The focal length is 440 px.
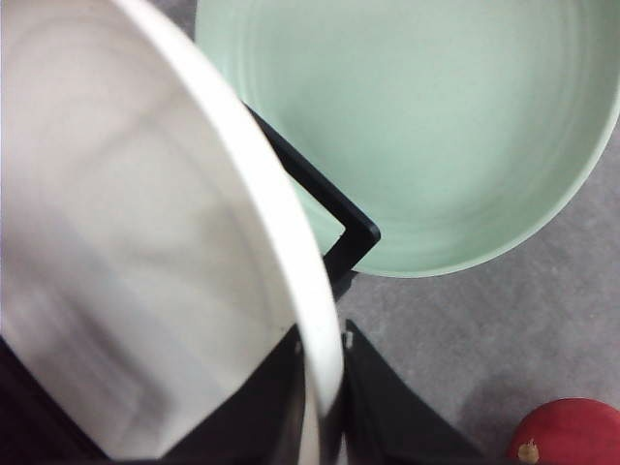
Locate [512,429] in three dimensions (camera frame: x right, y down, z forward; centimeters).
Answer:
(11.2, 11.6, 26.0)

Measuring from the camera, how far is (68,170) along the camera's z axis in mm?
168

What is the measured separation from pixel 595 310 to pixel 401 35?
223mm

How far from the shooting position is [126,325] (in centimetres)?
18.0

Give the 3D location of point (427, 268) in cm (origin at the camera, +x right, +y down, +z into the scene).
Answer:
(5.4, 1.9, 22.6)

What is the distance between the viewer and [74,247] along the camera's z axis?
0.18m

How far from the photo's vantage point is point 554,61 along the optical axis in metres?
0.18

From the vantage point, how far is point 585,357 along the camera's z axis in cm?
28.4

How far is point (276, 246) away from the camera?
0.09 metres

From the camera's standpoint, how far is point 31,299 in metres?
0.20

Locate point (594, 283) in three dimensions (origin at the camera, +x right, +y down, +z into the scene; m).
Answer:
(0.186, 0.035, 0.303)

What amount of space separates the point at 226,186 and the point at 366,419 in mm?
81

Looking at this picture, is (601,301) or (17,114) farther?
(601,301)

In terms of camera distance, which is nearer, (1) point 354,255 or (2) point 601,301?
(1) point 354,255

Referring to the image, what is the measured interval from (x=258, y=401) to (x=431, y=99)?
17.7 centimetres

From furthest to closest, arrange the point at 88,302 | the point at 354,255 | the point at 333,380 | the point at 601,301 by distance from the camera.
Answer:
1. the point at 601,301
2. the point at 354,255
3. the point at 88,302
4. the point at 333,380

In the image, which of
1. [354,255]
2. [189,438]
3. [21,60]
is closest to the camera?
[189,438]

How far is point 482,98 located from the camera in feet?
0.66

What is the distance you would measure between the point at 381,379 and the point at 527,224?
0.434 feet

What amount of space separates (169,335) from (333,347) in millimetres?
98

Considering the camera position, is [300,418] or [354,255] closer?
[300,418]

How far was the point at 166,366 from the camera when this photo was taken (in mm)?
174

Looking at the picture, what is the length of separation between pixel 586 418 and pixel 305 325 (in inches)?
7.48
